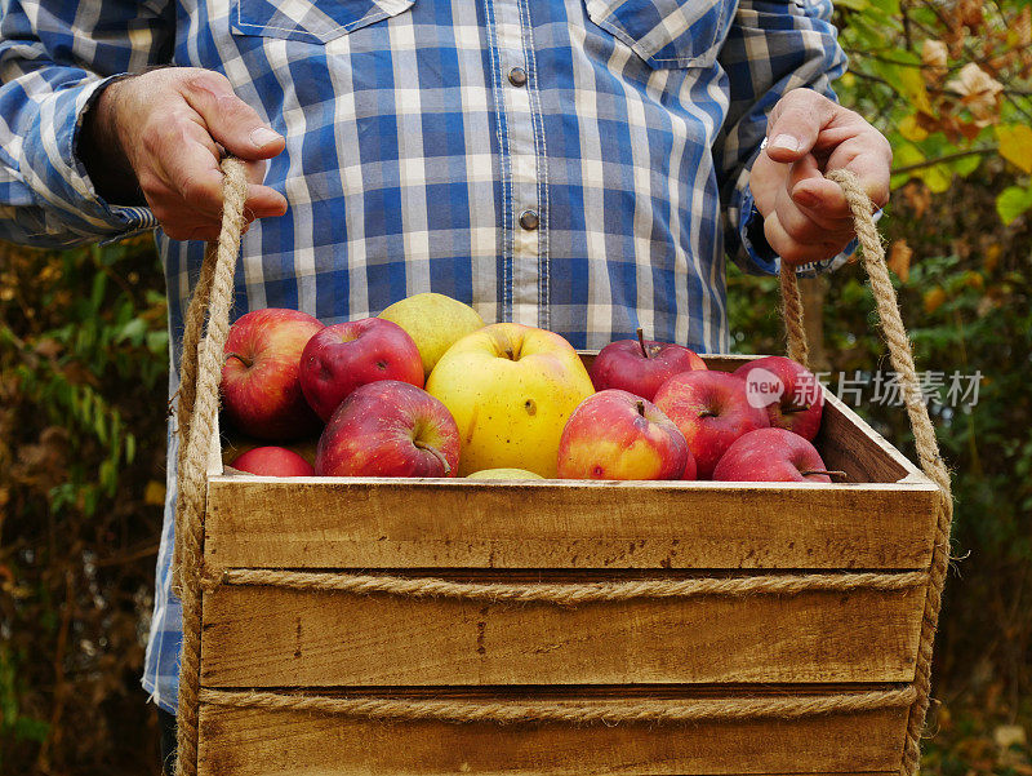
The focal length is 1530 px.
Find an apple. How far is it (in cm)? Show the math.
Pixel: (510, 395)
Endpoints: (507, 466), (514, 323)
Size in the image = sqrt((514 - 507)^2 + (466 - 323)^2) = 143 px
Real size ≈ 8.7 cm
Distance = focal length * real size / size in the image = 1530 * 8.7 / 143 = 93.1 cm
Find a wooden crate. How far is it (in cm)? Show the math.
Pixel: (566, 635)
Endpoints: (205, 635), (922, 599)
Size in the image = sqrt((922 - 205)^2 + (635 - 599)^2) = 718 px
Real size ≈ 37.0 cm
Distance = focal length * real size / size in the image = 1530 * 37.0 / 718 = 78.8 cm
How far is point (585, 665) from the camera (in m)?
0.79
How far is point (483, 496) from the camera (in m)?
0.77
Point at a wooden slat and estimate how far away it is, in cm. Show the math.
Pixel: (561, 523)
Endpoints: (205, 523), (928, 528)
Size in the image = sqrt((928 - 205)^2 + (528 - 523)^2) = 723 px
Real size ≈ 36.9 cm
Distance = focal length * real size / size in the image = 1530 * 36.9 / 723 = 78.1 cm
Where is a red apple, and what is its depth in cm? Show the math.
Pixel: (388, 434)
Endpoints: (319, 439), (458, 430)
Size in the image = sqrt((458 - 319)^2 + (439 - 430)^2) = 139 px
Real size ≈ 7.8 cm
Distance = focal length * real size / size in the image = 1530 * 7.8 / 139 = 85.9 cm
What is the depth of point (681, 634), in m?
0.80
